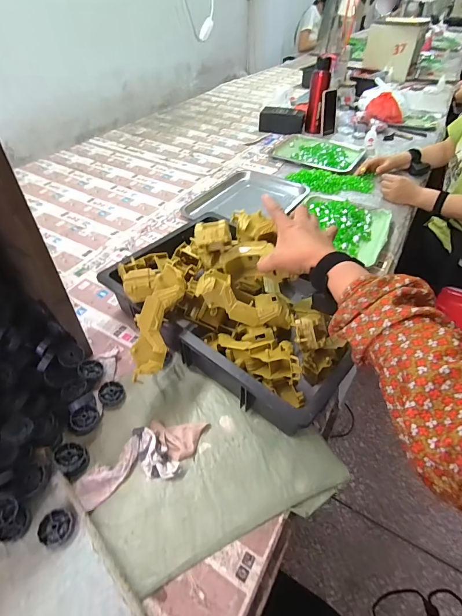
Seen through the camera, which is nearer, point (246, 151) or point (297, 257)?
point (297, 257)

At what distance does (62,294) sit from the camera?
496 mm

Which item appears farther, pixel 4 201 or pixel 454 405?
pixel 4 201

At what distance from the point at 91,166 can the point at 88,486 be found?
3.449 ft

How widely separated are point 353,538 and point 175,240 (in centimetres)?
101.2

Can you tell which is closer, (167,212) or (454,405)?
(454,405)

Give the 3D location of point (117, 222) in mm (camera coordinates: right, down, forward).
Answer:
(-309, -235, 904)

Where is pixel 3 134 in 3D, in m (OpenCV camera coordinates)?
(-1.420, -1.087, 2.070)

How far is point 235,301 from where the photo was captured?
1.699 ft

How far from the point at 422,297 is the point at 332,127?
1212 millimetres

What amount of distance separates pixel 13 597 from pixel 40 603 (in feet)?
0.114

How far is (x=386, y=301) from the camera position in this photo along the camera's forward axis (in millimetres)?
347

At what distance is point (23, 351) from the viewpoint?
0.534 meters

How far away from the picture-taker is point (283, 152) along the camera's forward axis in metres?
1.206

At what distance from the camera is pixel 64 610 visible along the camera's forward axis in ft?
1.165

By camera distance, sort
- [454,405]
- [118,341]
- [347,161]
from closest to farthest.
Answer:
1. [454,405]
2. [118,341]
3. [347,161]

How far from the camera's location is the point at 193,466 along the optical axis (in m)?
0.460

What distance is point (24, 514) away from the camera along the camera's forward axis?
16.16 inches

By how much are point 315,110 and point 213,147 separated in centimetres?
44.5

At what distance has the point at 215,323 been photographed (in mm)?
556

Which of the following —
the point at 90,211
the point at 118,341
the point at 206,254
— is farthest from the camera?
the point at 90,211

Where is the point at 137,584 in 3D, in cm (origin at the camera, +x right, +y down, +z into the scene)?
(-10.4, 30.8, 36.9)

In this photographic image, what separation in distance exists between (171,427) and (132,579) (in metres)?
0.177
